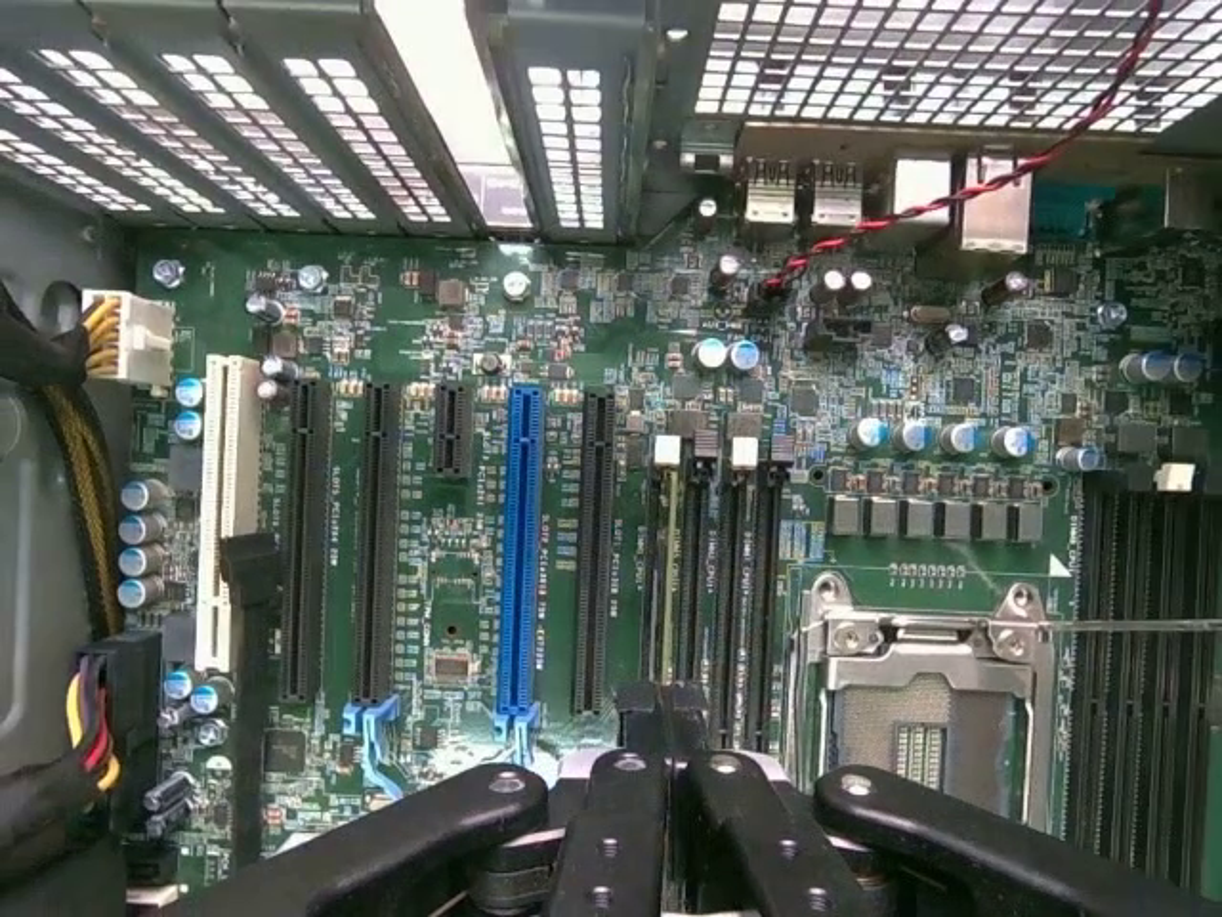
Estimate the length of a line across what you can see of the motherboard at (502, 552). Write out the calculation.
Real size: about 26.8 cm
Edge pixels: (158, 560), (1084, 539)
Size in the image = sqrt((1084 - 158)^2 + (560 - 539)^2) = 926 px
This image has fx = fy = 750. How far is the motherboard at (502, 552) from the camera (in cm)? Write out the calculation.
Distance from the camera = focal length * real size / size in the image = 750 * 26.8 / 926 = 21.7 cm
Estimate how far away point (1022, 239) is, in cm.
18.7
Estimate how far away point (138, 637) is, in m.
0.208
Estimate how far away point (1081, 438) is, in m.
0.213
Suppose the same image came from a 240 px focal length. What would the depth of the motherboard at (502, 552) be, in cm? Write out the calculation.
Distance from the camera = focal length * real size / size in the image = 240 * 26.8 / 926 = 6.9 cm
